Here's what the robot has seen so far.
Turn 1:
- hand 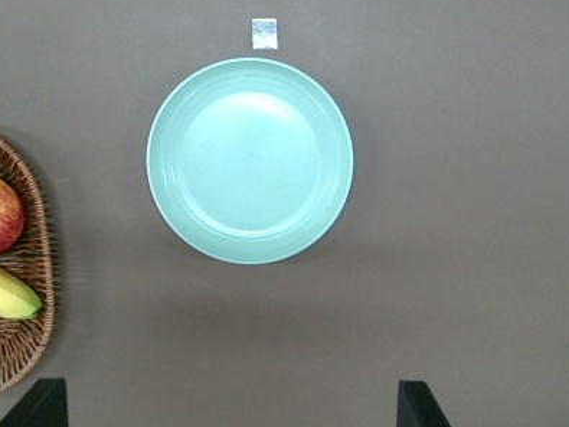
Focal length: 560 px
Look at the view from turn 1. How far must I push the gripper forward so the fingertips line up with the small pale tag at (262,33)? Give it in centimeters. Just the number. 39.8
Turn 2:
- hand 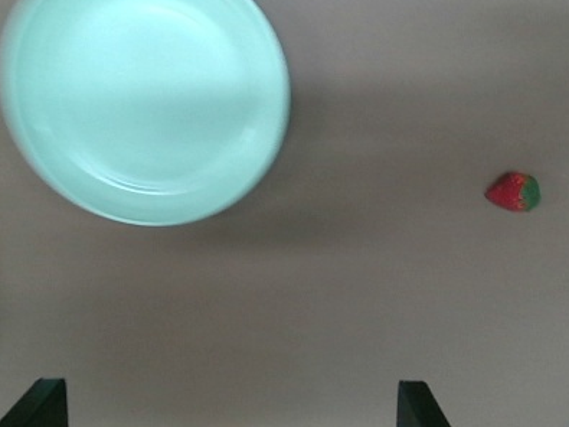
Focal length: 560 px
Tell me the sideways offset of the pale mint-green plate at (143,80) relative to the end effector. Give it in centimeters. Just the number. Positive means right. -8.3
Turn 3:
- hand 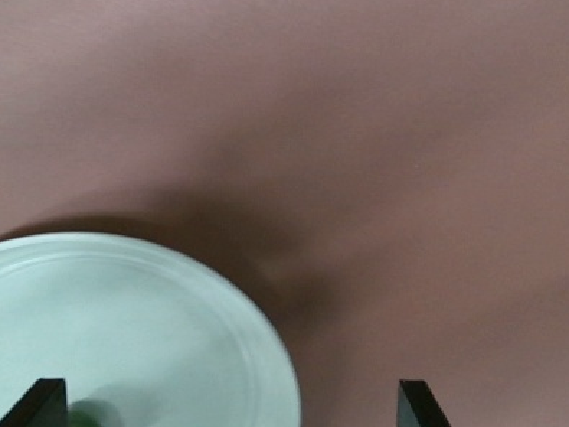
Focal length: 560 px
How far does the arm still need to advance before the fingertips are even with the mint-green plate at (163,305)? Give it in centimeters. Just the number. 9.8
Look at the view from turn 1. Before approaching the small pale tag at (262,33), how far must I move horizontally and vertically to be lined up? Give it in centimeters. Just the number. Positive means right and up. +0.3, +17.1
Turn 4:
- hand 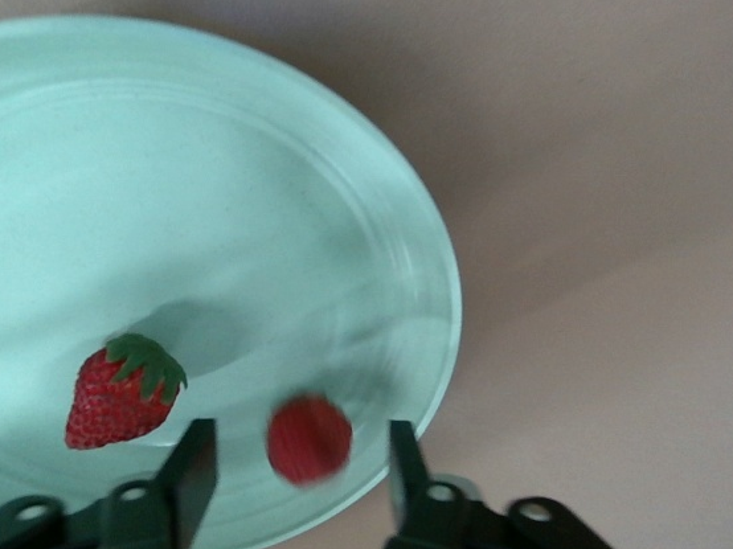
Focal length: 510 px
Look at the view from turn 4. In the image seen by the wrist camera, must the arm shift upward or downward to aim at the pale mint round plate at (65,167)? up
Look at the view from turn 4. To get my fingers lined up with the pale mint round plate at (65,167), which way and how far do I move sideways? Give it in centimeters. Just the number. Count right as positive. -6.6
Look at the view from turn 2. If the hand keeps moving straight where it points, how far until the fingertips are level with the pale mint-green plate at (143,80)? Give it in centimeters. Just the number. 25.6
